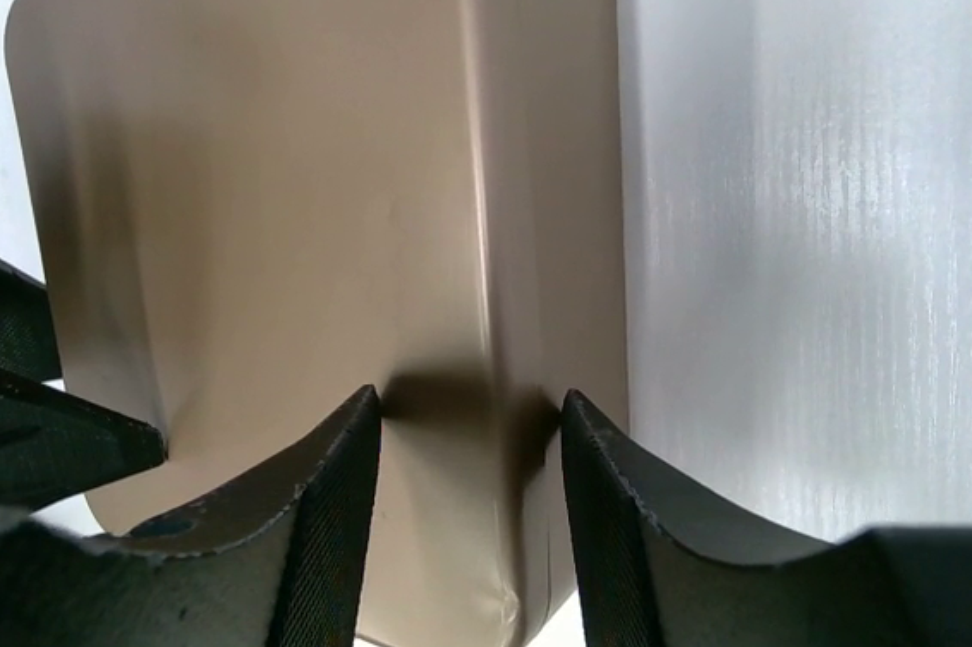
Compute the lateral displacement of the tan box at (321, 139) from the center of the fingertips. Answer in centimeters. 3.2 cm left.
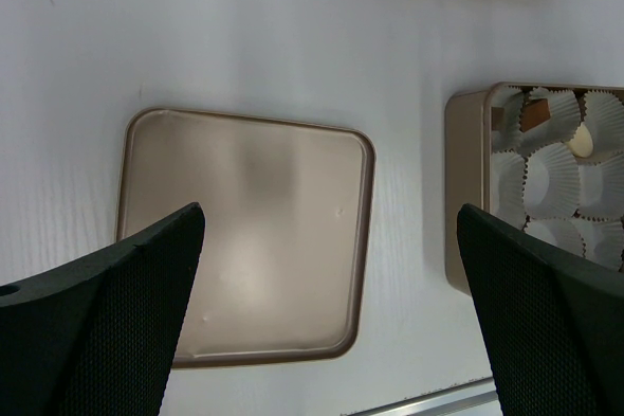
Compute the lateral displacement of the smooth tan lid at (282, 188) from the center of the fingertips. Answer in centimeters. 4.0 cm left.
